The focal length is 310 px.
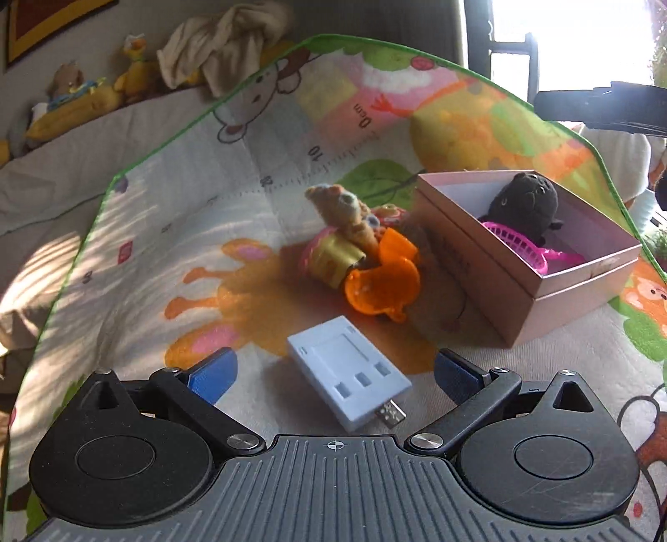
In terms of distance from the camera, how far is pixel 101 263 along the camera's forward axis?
1.583ft

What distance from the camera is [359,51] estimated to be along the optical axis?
46.5 cm

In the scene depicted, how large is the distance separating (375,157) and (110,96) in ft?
3.25

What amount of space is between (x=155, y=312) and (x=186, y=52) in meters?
0.89

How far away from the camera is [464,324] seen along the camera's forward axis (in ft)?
0.77

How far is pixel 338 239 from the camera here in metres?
0.26

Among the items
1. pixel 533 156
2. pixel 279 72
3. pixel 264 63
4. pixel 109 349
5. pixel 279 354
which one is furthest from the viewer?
pixel 264 63

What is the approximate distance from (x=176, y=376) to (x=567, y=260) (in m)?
0.36

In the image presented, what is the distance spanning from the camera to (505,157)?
0.41 m

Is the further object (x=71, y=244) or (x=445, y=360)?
(x=71, y=244)

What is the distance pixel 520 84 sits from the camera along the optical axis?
211.7 cm

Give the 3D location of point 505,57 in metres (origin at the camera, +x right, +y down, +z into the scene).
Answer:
(1.679, -2.131, 2.161)

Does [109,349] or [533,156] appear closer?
[109,349]

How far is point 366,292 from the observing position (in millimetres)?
248

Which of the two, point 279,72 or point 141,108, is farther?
point 141,108

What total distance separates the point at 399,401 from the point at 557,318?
0.488 ft

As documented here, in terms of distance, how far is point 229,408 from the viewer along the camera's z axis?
178 millimetres

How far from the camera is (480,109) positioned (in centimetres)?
41.2

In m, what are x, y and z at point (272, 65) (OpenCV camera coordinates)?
(-0.127, -0.435, 0.535)

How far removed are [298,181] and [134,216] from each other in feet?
1.17

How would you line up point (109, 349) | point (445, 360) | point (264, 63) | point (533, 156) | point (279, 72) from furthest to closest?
point (264, 63), point (279, 72), point (533, 156), point (109, 349), point (445, 360)

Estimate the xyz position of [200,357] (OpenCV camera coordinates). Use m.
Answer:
(-0.097, 0.060, 0.209)

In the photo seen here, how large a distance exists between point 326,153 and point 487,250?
14.12 inches
